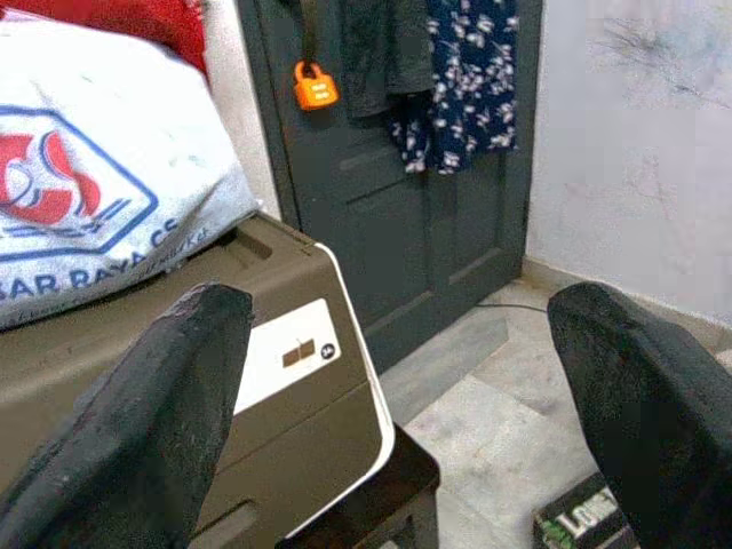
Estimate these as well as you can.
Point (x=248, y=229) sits 419 mm from the camera.
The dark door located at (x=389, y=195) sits 1009 mm from the camera.
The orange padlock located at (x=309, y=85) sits 781 mm from the camera.
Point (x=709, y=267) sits 1057 mm from the camera.
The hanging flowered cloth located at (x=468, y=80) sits 966 mm from the camera.
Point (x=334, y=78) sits 836 mm from the camera.
